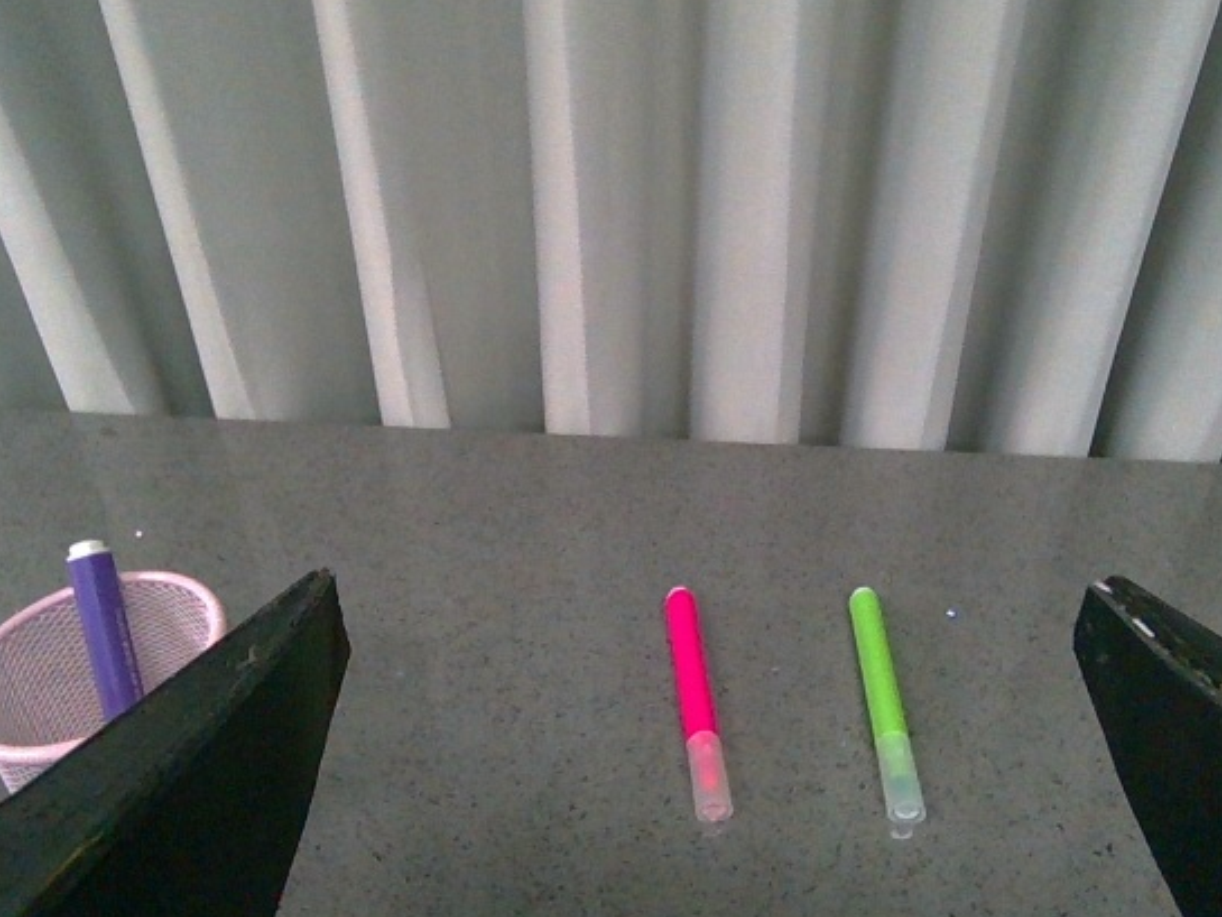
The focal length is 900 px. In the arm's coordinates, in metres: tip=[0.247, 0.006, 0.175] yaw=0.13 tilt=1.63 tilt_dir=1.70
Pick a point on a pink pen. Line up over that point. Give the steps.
Pink pen: pixel (682, 619)
Spot straight below the gripper: below the image
Error right in the image ~ 0.015 m
Error up in the image ~ 0.285 m
Image right, in the arm's axes = (cos(yaw), sin(yaw)) = (cos(0.13), sin(0.13)) = (0.992, 0.130)
Image up, in the arm's axes = (-sin(yaw), cos(yaw)) = (-0.130, 0.992)
Move = error right * image right + error up * image up = 0.015 * (0.992, 0.130) + 0.285 * (-0.130, 0.992) = (-0.022, 0.285) m
Goal = tip + move = (0.247, 0.006) + (-0.022, 0.285) = (0.225, 0.291) m
Length of the move = sqrt((-0.022)**2 + 0.285**2) = 0.286 m
Lined up already (within 0.02 m)? 0.286 >= 0.02, so no
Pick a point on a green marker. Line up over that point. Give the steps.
Green marker: pixel (882, 693)
Spot straight below the gripper: below the image
Error right in the image ~ 0.106 m
Error up in the image ~ 0.235 m
Image right, in the arm's axes = (cos(yaw), sin(yaw)) = (cos(0.13), sin(0.13)) = (0.992, 0.130)
Image up, in the arm's axes = (-sin(yaw), cos(yaw)) = (-0.130, 0.992)
Move = error right * image right + error up * image up = 0.106 * (0.992, 0.130) + 0.235 * (-0.130, 0.992) = (0.075, 0.247) m
Goal = tip + move = (0.247, 0.006) + (0.075, 0.247) = (0.322, 0.253) m
Length of the move = sqrt(0.075**2 + 0.247**2) = 0.258 m
Lined up already (within 0.02 m)? 0.258 >= 0.02, so no
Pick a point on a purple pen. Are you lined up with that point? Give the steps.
Purple pen: pixel (90, 559)
Spot straight below the gripper: below the image
Error right in the image ~ -0.219 m
Error up in the image ~ 0.198 m
Image right, in the arm's axes = (cos(yaw), sin(yaw)) = (cos(0.13), sin(0.13)) = (0.992, 0.130)
Image up, in the arm's axes = (-sin(yaw), cos(yaw)) = (-0.130, 0.992)
Move = error right * image right + error up * image up = -0.219 * (0.992, 0.130) + 0.198 * (-0.130, 0.992) = (-0.243, 0.168) m
Goal = tip + move = (0.247, 0.006) + (-0.243, 0.168) = (0.004, 0.174) m
Length of the move = sqrt((-0.243)**2 + 0.168**2) = 0.295 m
Lined up (within 0.02 m)? 0.295 >= 0.02, so no
